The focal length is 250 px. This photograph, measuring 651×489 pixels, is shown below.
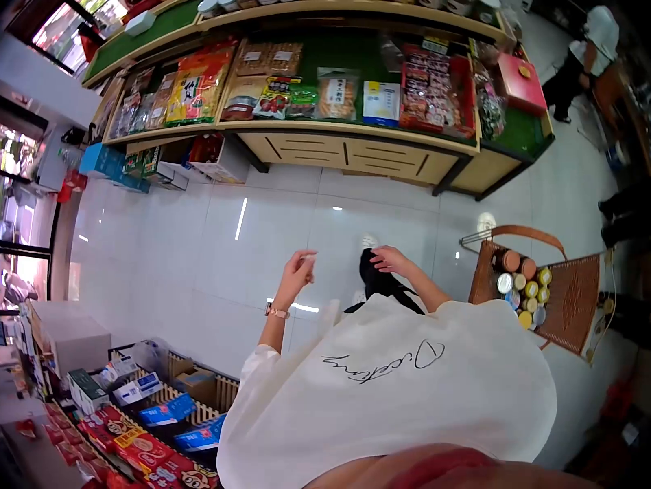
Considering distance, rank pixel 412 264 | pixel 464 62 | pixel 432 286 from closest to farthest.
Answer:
pixel 432 286
pixel 412 264
pixel 464 62

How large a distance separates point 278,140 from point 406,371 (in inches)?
48.48

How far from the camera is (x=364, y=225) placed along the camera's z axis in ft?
4.879

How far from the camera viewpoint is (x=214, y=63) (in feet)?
3.226

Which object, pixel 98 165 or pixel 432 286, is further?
pixel 98 165

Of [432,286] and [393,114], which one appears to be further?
[393,114]

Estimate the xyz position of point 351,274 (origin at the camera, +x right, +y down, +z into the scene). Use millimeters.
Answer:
(155, 177, 1464)

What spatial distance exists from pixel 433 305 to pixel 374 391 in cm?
30.4

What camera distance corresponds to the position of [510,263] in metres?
0.880

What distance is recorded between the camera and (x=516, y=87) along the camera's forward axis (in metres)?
0.836

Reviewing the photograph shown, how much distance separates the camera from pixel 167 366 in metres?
1.410

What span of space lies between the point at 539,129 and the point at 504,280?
89.9 cm

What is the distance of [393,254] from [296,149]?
34.90 inches

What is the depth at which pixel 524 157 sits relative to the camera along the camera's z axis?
2.943 ft

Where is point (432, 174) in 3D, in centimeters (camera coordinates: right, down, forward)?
(58.0, -37.7, 122.7)

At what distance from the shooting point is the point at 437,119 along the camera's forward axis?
83.8 centimetres

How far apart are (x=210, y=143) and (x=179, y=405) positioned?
1.591m

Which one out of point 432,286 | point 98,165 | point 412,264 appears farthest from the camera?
point 98,165

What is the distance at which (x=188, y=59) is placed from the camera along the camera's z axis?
96.7cm

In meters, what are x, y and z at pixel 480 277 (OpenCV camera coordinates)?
(0.725, 0.151, 0.999)

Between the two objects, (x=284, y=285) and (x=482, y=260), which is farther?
(x=482, y=260)

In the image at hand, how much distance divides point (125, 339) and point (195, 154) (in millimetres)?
1692

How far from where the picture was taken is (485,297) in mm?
989
